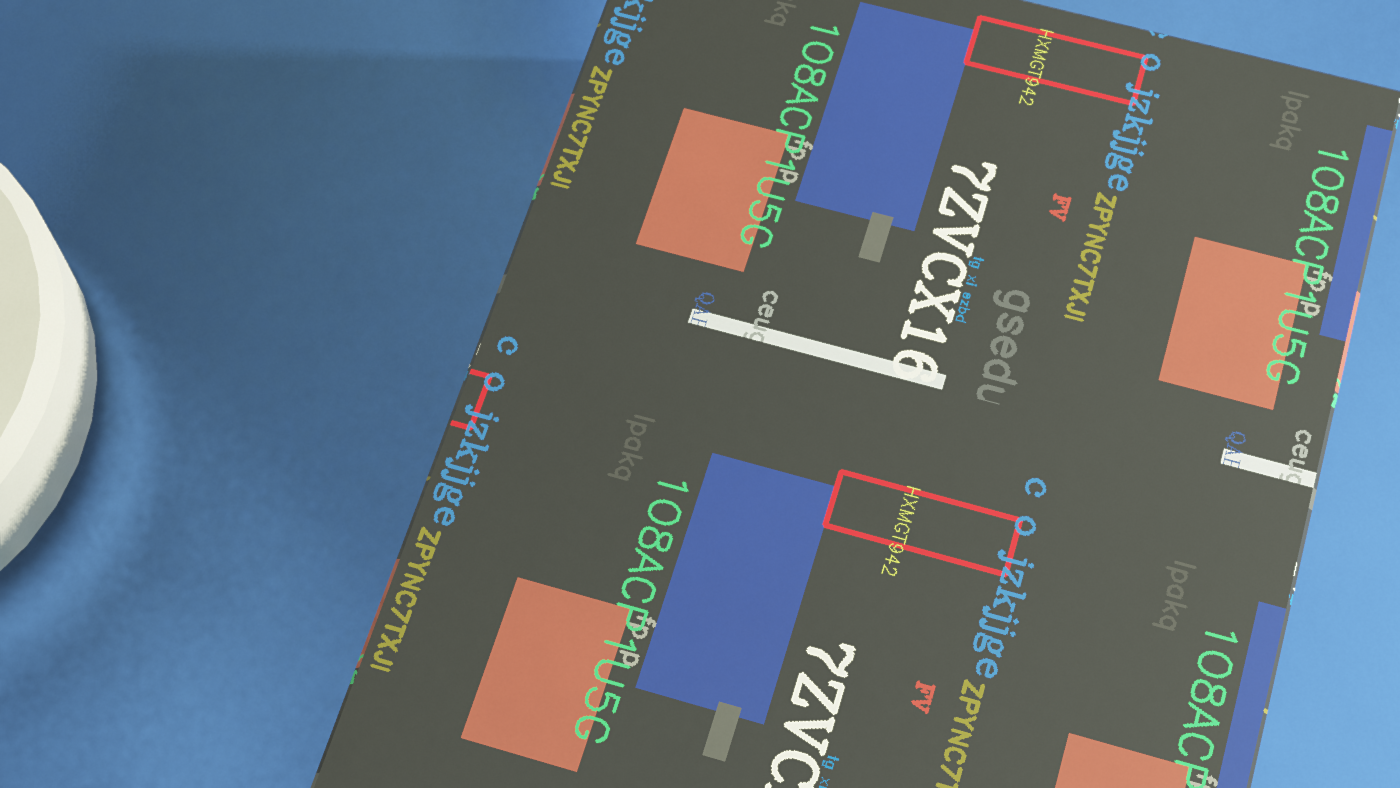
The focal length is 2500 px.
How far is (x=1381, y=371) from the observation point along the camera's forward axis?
21.12 inches

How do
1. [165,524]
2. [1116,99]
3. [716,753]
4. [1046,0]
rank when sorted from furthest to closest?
1. [1046,0]
2. [165,524]
3. [1116,99]
4. [716,753]

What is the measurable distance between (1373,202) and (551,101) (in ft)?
0.614

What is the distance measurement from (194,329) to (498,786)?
6.09 inches

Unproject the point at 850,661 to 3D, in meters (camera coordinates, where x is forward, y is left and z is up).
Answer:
(0.449, -0.027, -0.048)

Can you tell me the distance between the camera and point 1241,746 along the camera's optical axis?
1.447 ft

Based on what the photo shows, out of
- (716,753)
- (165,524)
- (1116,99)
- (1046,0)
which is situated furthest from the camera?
(1046,0)

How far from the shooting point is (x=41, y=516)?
52.3 centimetres

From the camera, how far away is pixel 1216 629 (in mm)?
450

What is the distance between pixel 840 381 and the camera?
47.2 centimetres

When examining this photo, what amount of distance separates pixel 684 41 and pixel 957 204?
0.214ft

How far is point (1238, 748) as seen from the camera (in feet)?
1.447

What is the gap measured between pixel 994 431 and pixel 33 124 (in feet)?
0.791

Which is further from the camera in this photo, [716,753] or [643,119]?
[643,119]

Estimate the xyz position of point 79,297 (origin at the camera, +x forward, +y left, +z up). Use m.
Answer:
(0.539, 0.134, 0.021)

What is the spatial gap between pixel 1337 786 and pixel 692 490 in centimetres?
14.7

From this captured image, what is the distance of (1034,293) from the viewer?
1.570 feet

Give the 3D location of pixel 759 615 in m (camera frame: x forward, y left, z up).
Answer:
(0.453, -0.011, -0.040)

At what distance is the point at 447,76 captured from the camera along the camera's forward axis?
0.573 meters

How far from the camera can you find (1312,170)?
0.488m

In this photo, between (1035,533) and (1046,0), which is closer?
(1035,533)

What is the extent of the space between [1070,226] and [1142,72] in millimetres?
38
